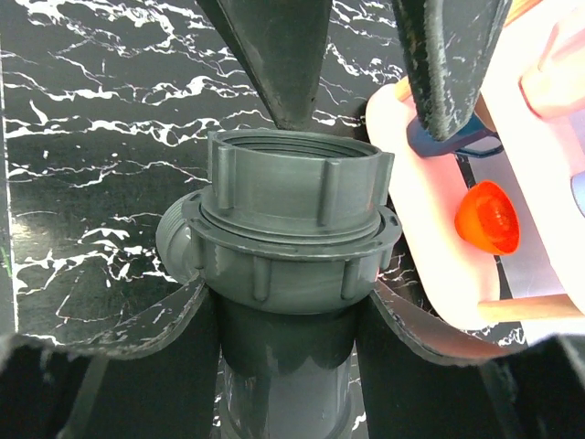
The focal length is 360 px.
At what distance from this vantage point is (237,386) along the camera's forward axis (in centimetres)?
12.9

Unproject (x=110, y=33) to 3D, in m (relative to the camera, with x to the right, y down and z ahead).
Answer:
(-0.193, -0.197, 0.366)

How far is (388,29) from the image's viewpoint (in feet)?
2.165

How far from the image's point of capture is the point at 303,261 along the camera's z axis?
9.0 centimetres

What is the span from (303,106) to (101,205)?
247 millimetres

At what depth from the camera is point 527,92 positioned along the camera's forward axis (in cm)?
39.8

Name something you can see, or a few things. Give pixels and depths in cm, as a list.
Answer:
- pipe fitting (292, 229): 9.3 cm

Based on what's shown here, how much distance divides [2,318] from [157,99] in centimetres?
24.1

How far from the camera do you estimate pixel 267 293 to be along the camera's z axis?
96mm

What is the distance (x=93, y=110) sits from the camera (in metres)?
0.336

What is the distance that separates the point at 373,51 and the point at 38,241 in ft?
1.858

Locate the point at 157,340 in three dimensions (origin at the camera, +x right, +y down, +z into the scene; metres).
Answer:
(-0.028, 0.024, 0.073)

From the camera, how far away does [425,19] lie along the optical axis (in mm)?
73

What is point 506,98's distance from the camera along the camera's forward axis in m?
0.391

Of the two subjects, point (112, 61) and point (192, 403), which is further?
point (112, 61)

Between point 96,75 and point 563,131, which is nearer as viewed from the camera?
point 96,75

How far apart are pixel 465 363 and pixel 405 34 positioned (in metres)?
0.067

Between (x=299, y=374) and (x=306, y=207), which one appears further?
(x=299, y=374)
